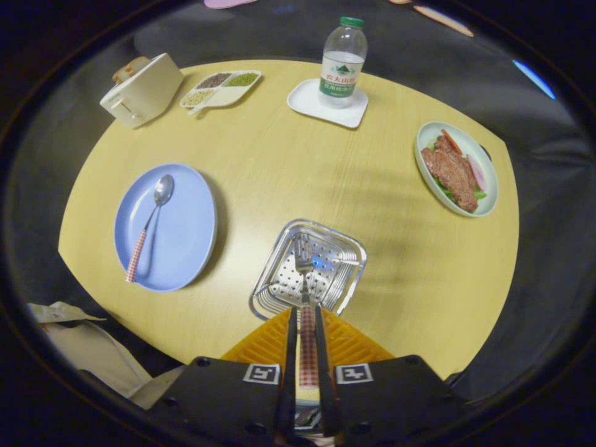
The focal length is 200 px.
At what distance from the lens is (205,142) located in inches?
12.49

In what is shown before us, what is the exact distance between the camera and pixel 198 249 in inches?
10.45

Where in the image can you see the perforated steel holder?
(344, 273)

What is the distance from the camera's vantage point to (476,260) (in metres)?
0.256

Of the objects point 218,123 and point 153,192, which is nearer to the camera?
point 153,192

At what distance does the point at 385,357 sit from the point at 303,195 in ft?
0.837

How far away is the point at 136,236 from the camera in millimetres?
277

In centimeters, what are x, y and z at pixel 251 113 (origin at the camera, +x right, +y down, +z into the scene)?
(-9.1, -24.0, 32.6)

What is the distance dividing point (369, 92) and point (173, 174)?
16.93 inches

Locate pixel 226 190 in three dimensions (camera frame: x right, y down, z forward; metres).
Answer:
(-0.111, -0.059, 0.298)

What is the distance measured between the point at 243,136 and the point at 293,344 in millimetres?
346

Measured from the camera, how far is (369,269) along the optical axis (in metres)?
0.266

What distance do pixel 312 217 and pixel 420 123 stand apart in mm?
326

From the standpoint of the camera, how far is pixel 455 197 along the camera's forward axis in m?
0.254

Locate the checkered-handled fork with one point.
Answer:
(305, 291)

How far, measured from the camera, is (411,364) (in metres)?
0.054

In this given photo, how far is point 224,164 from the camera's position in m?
0.307

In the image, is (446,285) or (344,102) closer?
(446,285)
